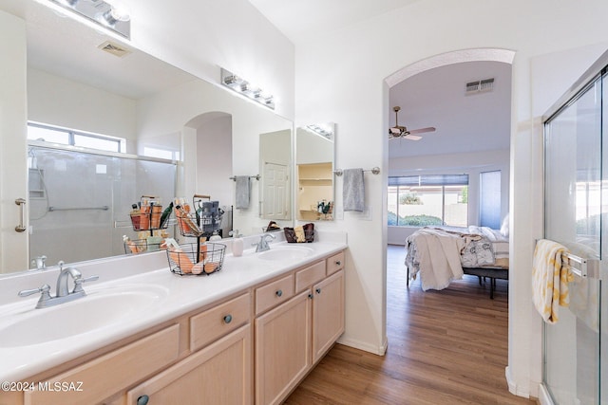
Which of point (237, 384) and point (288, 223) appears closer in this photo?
point (237, 384)

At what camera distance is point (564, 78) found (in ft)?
5.39

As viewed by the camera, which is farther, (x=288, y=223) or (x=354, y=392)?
(x=288, y=223)

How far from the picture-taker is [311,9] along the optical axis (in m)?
2.19

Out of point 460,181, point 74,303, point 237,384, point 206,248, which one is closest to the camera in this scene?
point 74,303

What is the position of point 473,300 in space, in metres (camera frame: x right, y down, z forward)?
(2.19, 1.26, 3.47)

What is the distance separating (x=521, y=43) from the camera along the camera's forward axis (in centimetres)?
176

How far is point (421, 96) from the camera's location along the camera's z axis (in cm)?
365

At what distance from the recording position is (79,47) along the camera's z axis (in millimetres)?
1245

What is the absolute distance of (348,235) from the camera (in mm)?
2402

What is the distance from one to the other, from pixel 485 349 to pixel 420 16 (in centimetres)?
280

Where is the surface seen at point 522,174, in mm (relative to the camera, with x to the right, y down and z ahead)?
(1438, -181, 1769)

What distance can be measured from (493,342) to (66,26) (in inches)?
144

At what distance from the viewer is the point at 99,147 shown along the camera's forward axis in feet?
4.33

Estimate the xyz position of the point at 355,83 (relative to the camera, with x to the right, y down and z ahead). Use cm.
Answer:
(45, -104, 235)

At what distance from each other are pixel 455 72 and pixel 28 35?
347cm

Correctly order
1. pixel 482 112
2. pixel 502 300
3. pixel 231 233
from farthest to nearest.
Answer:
pixel 482 112, pixel 502 300, pixel 231 233

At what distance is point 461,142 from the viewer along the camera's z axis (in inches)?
236

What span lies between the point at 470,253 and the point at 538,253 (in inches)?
86.9

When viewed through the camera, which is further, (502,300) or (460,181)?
(460,181)

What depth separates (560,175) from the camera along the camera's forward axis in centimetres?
156

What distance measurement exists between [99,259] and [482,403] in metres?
2.36

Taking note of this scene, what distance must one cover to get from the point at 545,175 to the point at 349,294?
164 cm
